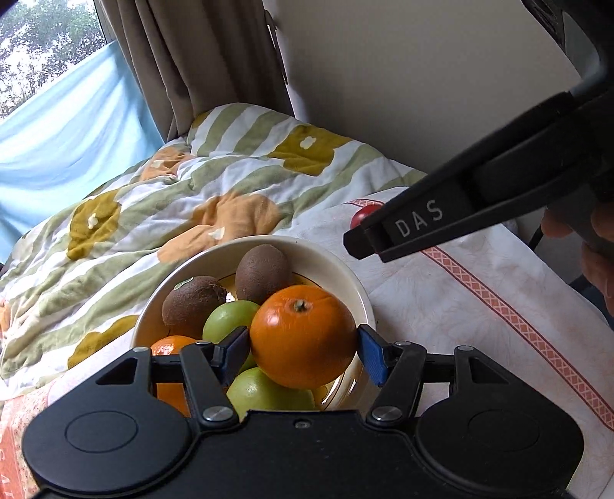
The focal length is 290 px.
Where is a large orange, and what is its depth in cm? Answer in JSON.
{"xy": [303, 338], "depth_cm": 12.3}
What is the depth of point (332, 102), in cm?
99.2
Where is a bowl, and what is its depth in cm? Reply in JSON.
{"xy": [316, 265], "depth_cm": 24.3}
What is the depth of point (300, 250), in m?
0.249
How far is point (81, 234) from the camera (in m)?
0.691
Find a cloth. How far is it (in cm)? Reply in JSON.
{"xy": [195, 56], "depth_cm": 80.6}
